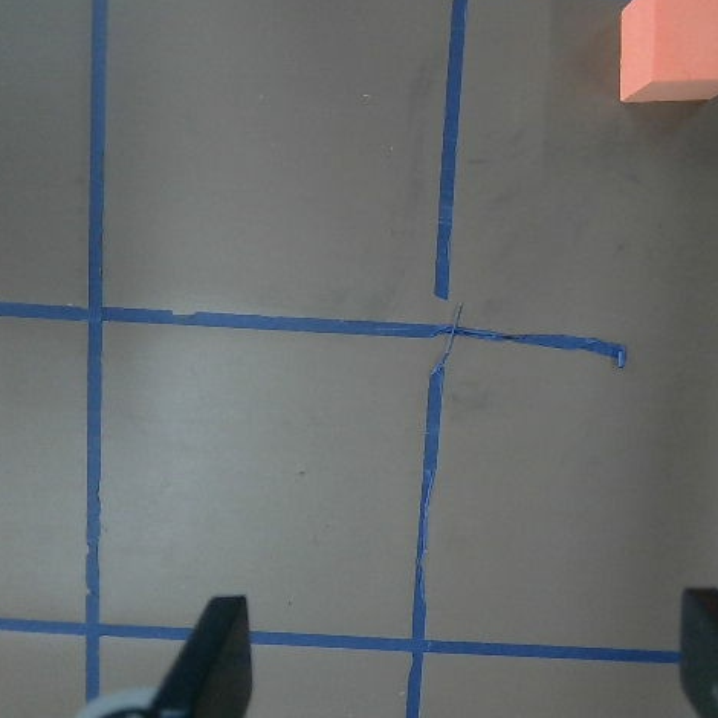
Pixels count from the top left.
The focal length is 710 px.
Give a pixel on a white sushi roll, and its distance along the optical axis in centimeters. I don't see the white sushi roll anywhere in the frame.
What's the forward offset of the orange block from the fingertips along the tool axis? Something like 29.2 cm.
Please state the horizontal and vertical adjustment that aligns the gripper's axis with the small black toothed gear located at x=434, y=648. I don't see any small black toothed gear in this image.
